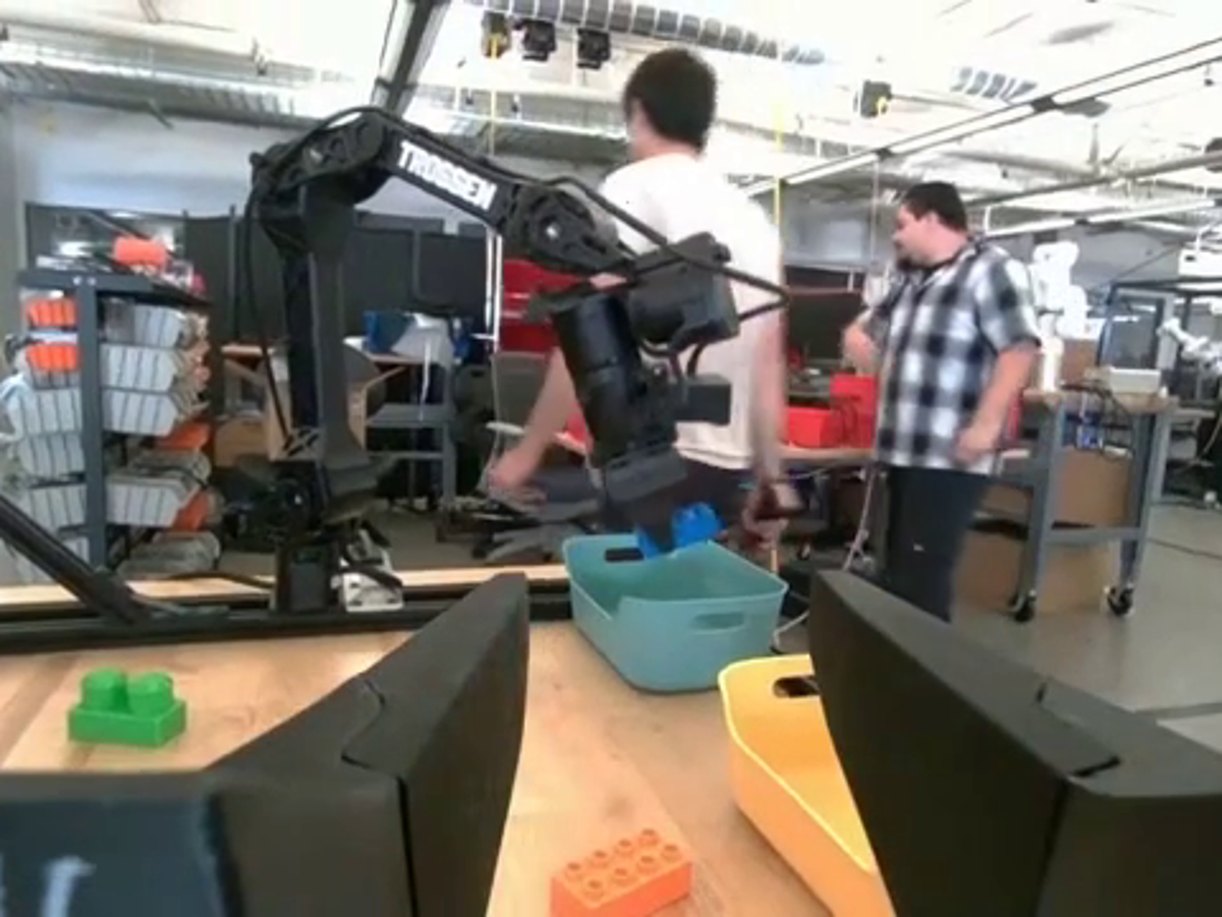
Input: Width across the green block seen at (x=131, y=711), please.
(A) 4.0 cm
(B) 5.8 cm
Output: A
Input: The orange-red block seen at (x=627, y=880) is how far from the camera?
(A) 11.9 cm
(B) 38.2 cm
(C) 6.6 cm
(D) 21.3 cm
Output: B
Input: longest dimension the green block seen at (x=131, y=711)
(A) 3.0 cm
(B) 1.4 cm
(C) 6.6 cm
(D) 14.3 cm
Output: C
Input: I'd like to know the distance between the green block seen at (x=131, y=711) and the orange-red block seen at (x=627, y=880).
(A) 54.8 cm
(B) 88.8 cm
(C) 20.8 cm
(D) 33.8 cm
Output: D
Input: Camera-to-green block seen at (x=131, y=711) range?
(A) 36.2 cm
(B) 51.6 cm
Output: B
